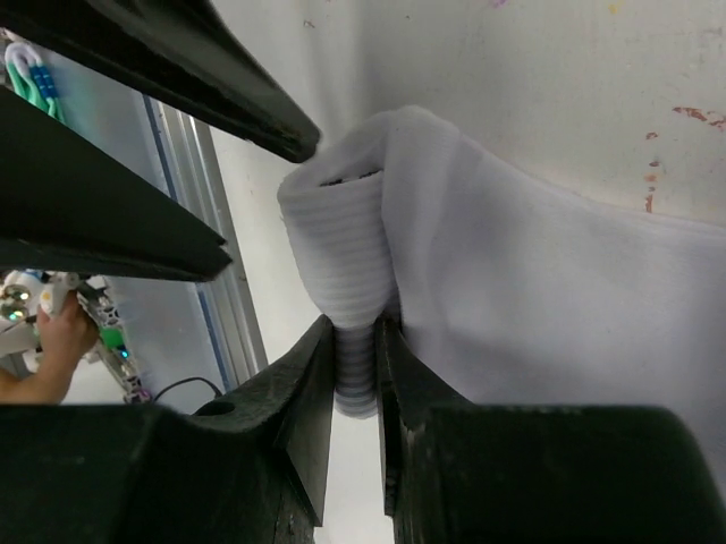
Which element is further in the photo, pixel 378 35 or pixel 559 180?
pixel 378 35

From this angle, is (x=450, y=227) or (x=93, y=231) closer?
(x=93, y=231)

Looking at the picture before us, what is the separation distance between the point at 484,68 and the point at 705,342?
0.079 metres

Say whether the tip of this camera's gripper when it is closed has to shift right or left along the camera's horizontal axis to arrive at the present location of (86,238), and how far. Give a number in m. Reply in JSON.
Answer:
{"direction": "left", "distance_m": 0.050}

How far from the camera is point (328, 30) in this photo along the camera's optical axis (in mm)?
149

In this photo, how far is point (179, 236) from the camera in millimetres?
103

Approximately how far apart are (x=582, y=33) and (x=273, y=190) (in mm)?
148

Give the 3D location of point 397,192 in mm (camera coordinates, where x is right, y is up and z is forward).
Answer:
(7, 21, 122)

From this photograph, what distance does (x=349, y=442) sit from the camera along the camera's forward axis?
0.734 ft

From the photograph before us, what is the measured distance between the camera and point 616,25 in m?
0.086

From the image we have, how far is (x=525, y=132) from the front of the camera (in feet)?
0.351

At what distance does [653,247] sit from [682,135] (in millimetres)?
23

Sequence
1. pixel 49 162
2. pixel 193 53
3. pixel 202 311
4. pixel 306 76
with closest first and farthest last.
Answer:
1. pixel 193 53
2. pixel 49 162
3. pixel 306 76
4. pixel 202 311

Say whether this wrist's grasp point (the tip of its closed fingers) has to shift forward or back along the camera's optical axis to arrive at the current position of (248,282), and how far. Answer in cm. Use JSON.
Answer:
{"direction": "forward", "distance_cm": 11.3}

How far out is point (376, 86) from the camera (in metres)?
0.140

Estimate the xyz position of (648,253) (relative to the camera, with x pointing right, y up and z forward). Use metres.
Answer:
(0.059, 0.004, 0.094)

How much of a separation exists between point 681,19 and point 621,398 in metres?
0.081

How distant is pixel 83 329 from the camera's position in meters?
0.808

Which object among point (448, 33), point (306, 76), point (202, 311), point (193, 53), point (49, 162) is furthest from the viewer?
point (202, 311)

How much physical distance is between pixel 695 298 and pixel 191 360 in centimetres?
40.7

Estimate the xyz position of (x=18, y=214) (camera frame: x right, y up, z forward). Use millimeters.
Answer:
(-63, 10, 79)

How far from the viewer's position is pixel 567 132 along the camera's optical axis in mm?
100

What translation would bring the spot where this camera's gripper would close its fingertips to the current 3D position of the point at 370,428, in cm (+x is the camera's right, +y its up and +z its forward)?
(0.5, -5.5, 5.5)

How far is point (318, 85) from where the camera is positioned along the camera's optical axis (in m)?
0.161

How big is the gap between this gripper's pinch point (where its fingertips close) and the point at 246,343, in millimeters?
165

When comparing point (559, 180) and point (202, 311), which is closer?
point (559, 180)

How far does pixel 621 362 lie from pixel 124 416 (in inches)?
4.17
